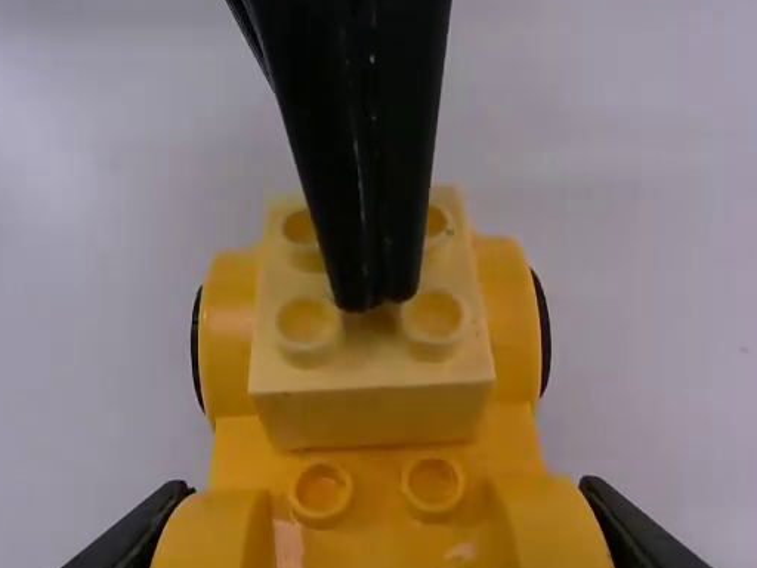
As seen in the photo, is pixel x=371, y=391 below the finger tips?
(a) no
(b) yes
(a) no
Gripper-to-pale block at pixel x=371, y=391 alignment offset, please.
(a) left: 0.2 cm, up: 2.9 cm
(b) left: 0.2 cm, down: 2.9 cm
(a) left: 0.2 cm, up: 2.9 cm
